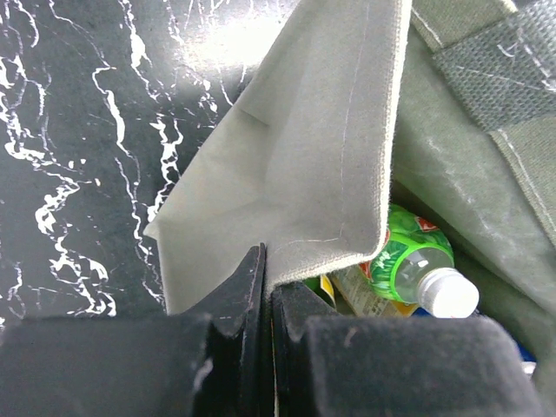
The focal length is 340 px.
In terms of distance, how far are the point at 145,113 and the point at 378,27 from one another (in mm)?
275

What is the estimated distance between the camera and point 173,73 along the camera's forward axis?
32.4 centimetres

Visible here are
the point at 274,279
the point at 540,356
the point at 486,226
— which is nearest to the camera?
the point at 274,279

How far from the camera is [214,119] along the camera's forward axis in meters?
0.35

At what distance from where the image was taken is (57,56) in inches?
11.80

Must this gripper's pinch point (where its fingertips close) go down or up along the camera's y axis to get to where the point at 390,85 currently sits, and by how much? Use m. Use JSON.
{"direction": "up", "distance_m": 0.057}

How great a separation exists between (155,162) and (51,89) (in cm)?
11.0

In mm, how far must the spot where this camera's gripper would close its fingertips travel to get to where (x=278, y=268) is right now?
35

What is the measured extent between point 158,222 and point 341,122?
269 millimetres

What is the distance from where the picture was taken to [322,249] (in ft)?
0.39

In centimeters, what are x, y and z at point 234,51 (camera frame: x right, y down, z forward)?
(-3.7, -15.4, 32.9)

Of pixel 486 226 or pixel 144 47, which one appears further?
pixel 144 47

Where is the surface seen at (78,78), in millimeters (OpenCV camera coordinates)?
(-177, -121, 309)

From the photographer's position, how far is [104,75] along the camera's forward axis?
31.2cm

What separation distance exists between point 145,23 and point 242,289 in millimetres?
304

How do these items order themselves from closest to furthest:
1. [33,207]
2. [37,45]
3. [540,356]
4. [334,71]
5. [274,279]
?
[274,279] < [334,71] < [540,356] < [37,45] < [33,207]

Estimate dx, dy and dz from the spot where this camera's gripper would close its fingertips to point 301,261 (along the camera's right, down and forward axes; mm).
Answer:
(12, -2, -35)

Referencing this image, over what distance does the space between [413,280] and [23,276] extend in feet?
1.27

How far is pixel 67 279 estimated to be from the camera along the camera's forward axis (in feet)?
1.22

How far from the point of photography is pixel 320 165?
143mm

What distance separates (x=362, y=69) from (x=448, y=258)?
15.8 centimetres

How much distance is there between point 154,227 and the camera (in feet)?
1.16

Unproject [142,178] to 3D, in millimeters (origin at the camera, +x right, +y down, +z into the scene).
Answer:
(-134, -34, 352)

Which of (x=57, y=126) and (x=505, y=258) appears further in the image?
(x=57, y=126)

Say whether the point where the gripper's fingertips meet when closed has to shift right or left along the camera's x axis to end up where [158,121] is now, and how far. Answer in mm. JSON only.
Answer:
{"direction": "left", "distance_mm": 110}

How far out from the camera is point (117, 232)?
1.201 ft
